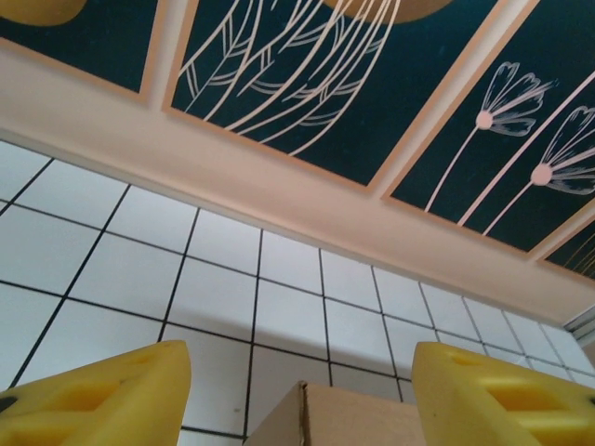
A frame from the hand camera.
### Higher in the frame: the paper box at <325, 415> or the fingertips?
the fingertips

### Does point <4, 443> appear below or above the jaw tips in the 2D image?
below

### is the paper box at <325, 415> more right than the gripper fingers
yes

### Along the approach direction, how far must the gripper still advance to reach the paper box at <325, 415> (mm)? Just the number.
77

